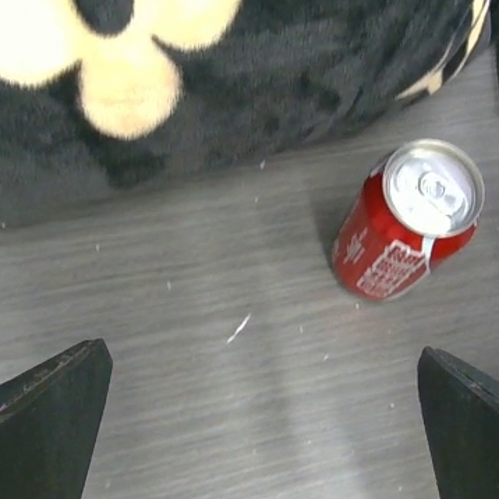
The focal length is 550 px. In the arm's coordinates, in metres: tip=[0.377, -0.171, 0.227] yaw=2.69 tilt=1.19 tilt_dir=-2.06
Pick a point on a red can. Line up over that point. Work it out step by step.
Red can: at (414, 213)
Going straight down, the gripper lands at: (235, 418)
Offset right in the picture ≈ 0.083 m
Offset up in the picture ≈ 0.092 m
Picture right, in the arm's axes = (cos(yaw), sin(yaw)) = (cos(2.69), sin(2.69)) = (-0.900, 0.436)
Picture up, in the arm's axes = (-sin(yaw), cos(yaw)) = (-0.436, -0.900)
Move = offset right × picture right + offset up × picture up = 0.083 × (-0.900, 0.436) + 0.092 × (-0.436, -0.900) = (-0.115, -0.047) m
Target = tip + move = (0.377, -0.171) + (-0.115, -0.047) = (0.262, -0.218) m
Length of the move = √((-0.115)² + (-0.047)²) = 0.124 m
Lined up already (within 0.02 m)? 0.124 ≥ 0.02, so no
